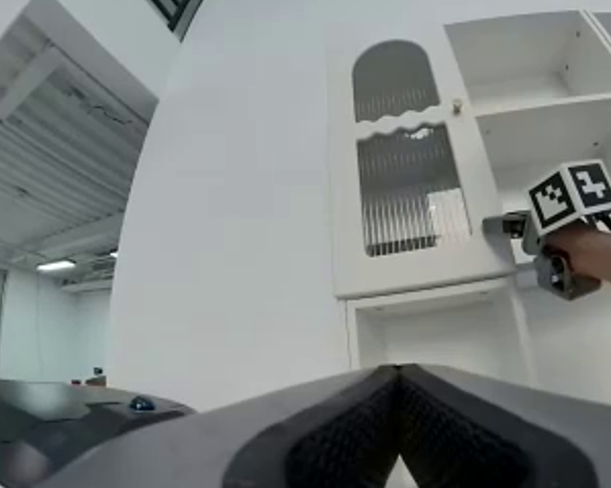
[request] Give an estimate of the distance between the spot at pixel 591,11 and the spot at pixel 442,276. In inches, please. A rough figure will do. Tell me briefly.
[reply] That's roughly 33 inches.
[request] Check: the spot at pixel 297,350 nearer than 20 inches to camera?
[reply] no
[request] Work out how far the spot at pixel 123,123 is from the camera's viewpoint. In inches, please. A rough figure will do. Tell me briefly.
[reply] 82 inches or so.
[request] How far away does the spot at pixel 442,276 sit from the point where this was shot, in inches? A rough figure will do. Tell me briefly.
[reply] The depth is 18 inches.
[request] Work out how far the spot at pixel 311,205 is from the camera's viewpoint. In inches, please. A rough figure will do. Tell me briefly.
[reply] About 35 inches from the camera.
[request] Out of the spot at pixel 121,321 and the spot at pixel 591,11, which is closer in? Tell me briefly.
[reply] I'd say the spot at pixel 591,11.
